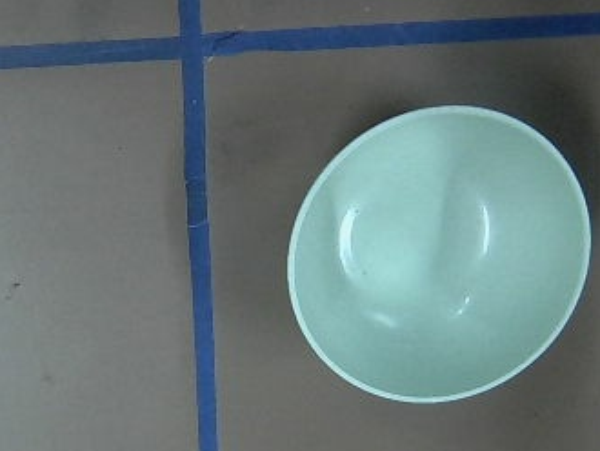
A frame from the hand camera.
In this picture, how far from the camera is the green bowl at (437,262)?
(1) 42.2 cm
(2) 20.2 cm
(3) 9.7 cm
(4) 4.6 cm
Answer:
(1)
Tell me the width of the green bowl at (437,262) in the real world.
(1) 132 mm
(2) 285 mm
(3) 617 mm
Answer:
(1)
